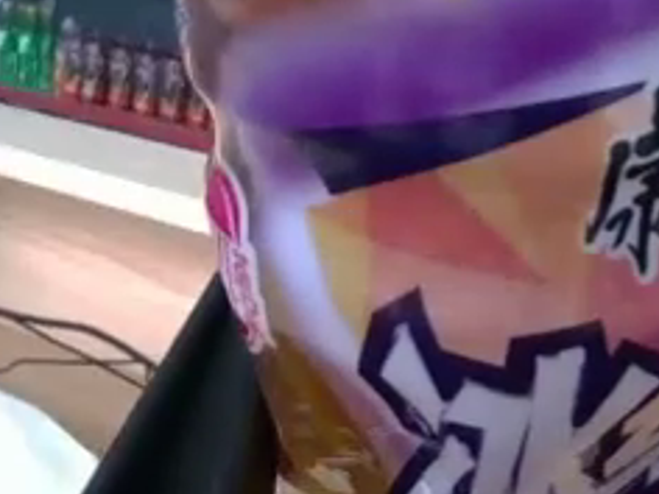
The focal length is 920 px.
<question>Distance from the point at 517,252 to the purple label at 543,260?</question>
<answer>0.2 centimetres</answer>
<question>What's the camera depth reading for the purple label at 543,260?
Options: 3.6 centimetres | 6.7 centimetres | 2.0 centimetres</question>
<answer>6.7 centimetres</answer>
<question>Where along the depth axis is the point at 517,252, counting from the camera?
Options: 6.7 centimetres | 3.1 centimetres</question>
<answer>6.7 centimetres</answer>
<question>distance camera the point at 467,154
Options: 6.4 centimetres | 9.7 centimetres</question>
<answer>6.4 centimetres</answer>
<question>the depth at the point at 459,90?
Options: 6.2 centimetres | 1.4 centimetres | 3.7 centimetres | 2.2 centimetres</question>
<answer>6.2 centimetres</answer>
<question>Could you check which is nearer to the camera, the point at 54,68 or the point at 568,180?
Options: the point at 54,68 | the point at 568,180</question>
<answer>the point at 568,180</answer>
